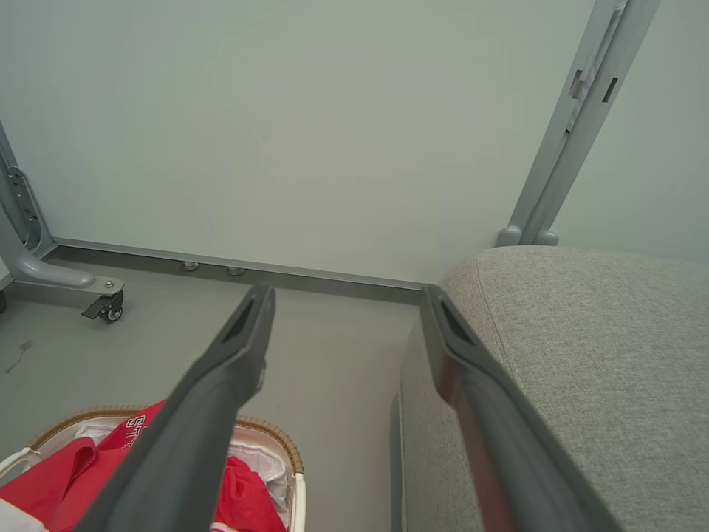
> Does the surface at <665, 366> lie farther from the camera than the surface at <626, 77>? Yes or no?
No.
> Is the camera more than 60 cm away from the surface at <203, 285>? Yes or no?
Yes.
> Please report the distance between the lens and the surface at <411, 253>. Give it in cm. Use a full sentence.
From where the picture was taken, the surface at <411, 253> is about 72.5 cm away.
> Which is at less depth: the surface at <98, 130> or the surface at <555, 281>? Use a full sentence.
Of the two, the surface at <98, 130> and the surface at <555, 281>, the one nearest the camera is the surface at <555, 281>.
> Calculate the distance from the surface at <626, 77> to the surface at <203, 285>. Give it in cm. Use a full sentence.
Measured point to point, the surface at <626, 77> and the surface at <203, 285> are 84.7 cm apart.
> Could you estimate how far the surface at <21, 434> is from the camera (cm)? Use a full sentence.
The surface at <21, 434> lies at roughly 48.7 cm from the camera.
